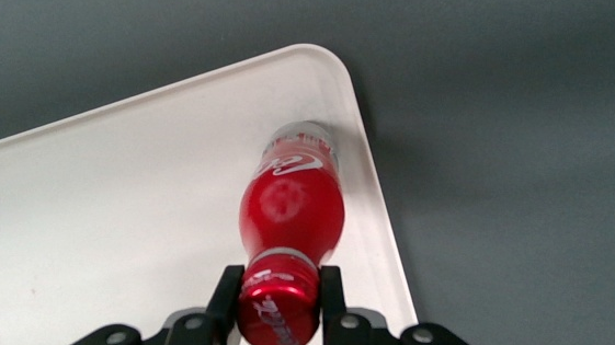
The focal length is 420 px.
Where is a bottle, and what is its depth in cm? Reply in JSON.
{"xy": [292, 207], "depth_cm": 17.8}
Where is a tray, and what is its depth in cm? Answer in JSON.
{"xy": [92, 220], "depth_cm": 34.0}
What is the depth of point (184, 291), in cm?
33.6
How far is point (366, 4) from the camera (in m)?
0.296
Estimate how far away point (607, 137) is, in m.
0.284
